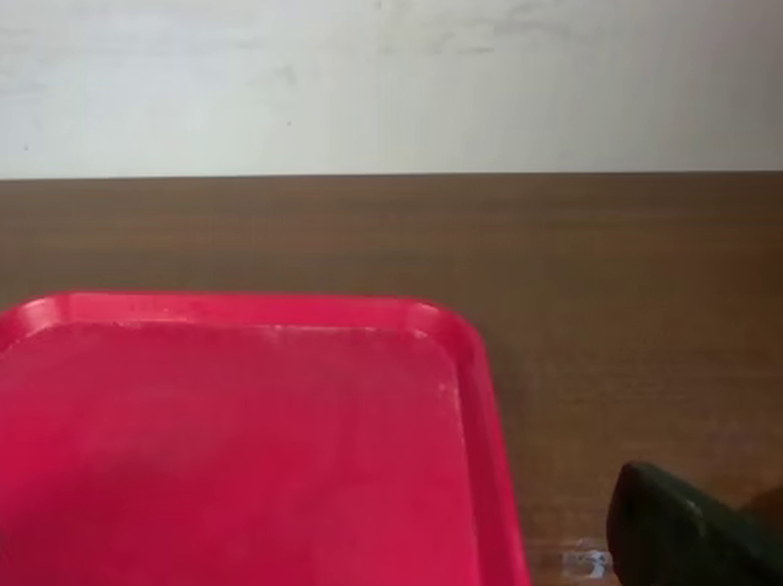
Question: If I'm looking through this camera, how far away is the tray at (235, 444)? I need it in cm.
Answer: 32.8cm

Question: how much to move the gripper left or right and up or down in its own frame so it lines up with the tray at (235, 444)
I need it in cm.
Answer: left: 3.1cm, down: 15.3cm

